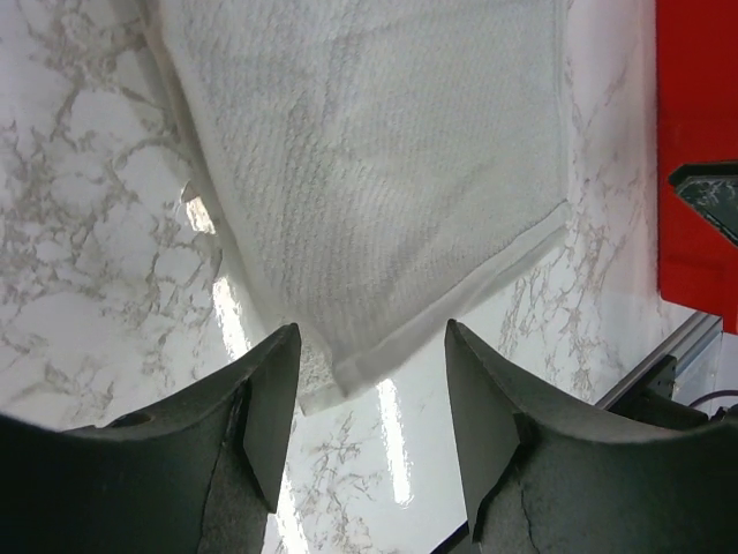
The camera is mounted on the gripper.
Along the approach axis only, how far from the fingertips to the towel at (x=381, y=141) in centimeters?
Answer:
11 centimetres.
